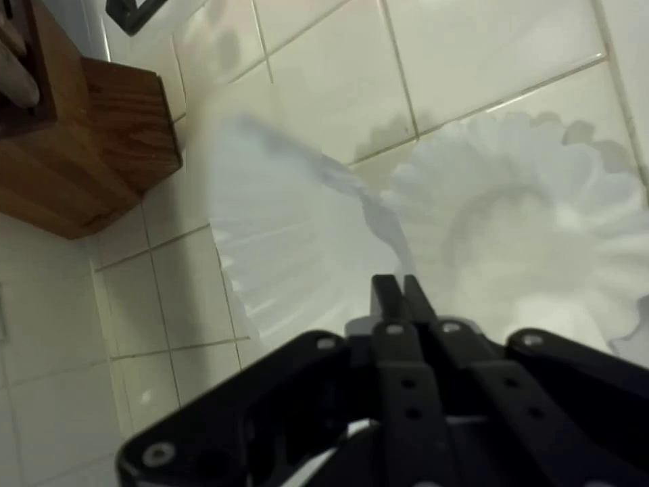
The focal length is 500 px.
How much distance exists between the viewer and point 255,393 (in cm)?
10.1

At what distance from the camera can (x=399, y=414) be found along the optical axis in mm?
90

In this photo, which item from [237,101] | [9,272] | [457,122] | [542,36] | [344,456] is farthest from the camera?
[9,272]

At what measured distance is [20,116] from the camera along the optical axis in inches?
13.21

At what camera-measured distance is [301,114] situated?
0.396 meters

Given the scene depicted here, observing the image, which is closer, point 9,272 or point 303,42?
point 303,42

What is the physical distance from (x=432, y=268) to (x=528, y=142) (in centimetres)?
9.4

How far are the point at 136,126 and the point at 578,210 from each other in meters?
0.387

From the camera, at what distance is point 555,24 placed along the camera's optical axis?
27.4cm

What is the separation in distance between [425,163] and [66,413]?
53.3 cm

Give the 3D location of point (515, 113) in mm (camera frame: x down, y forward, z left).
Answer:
(-73, 286, -108)

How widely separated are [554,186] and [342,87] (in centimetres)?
16.9

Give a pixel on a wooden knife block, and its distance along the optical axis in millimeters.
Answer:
(114,148), 445 millimeters

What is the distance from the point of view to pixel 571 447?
0.260 feet

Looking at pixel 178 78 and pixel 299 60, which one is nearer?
pixel 299 60

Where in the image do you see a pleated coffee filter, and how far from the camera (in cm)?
[297, 251], 21.9 cm

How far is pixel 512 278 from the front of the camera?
29.8cm

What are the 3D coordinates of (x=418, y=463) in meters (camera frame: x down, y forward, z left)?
(0.033, 0.075, -0.014)

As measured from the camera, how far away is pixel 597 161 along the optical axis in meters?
0.251
